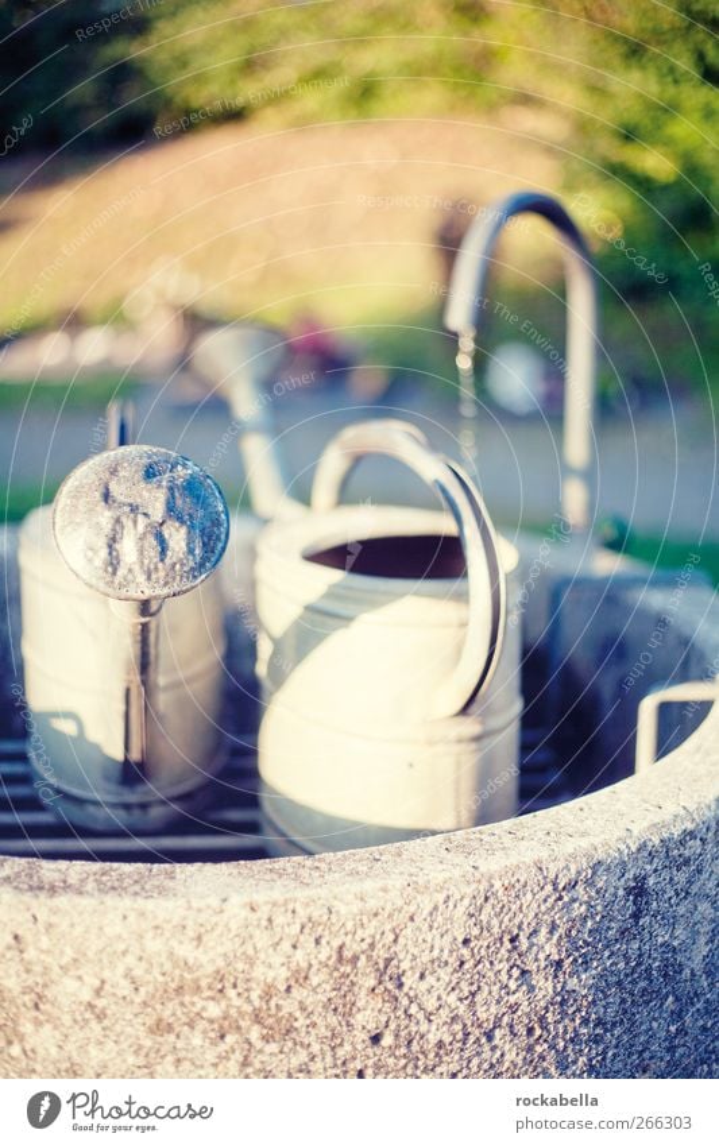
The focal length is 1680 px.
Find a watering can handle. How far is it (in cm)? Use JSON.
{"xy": [468, 533], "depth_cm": 132.6}
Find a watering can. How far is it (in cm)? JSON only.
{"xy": [385, 660], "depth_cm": 139.4}
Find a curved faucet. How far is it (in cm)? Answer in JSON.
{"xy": [576, 335], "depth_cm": 175.5}
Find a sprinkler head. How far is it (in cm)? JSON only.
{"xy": [140, 523], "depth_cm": 128.4}
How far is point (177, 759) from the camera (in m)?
1.519
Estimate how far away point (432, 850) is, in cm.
121.6
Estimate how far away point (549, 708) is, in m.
1.757
